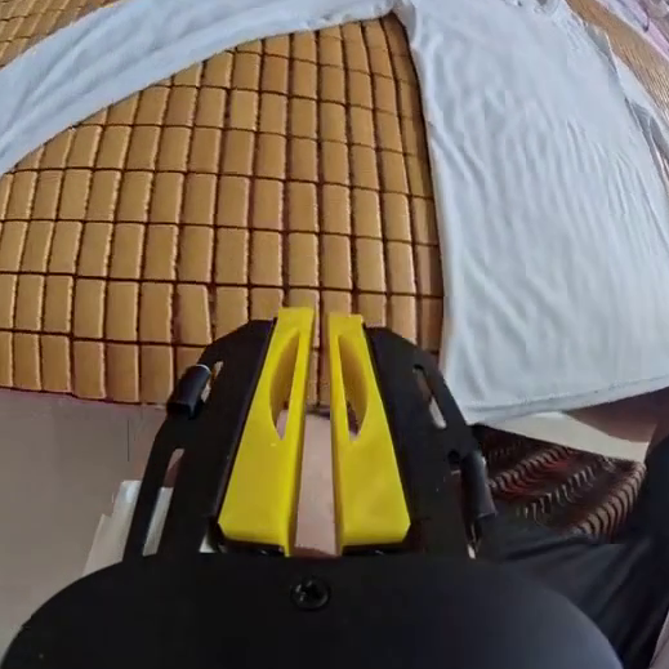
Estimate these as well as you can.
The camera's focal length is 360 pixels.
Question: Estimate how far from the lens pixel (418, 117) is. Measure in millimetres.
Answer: 267 millimetres.

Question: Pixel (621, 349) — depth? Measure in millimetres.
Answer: 314 millimetres.

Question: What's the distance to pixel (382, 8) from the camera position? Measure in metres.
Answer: 0.26 metres.

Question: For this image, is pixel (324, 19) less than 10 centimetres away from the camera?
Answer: No.

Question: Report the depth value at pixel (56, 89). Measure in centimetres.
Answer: 18 centimetres.

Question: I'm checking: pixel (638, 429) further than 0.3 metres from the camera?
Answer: Yes.

